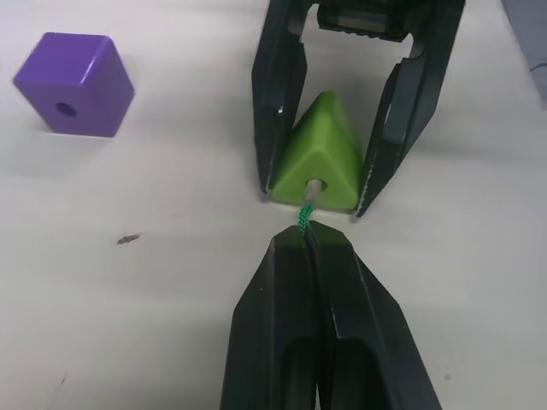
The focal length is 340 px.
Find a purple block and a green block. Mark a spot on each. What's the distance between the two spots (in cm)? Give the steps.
Purple block: at (73, 79), depth ≈ 11.7 cm
Green block: at (321, 151), depth ≈ 10.2 cm
Gap in the image plane ≈ 9.0 cm
Depth gap = 11.7 − 10.2 = 1.5 cm
Total distance = √(gap in the image plane² + depth gap²) = √(9.0² + 1.5²) = 9.1 cm
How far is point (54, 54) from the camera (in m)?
0.12
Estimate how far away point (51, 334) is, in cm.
9.7
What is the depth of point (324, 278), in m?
0.07
